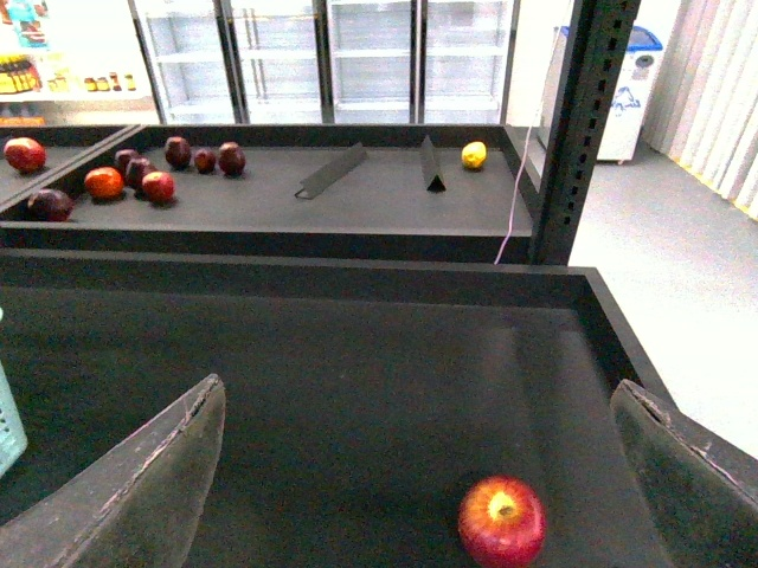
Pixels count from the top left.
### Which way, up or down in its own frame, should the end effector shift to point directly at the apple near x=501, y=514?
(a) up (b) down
b

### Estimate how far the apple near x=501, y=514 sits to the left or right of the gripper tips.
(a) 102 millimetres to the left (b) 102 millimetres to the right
b

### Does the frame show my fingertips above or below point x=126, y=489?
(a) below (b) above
b

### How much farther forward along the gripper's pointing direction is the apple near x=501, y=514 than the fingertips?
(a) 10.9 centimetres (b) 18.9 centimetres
b

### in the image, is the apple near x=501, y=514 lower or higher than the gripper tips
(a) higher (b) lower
b

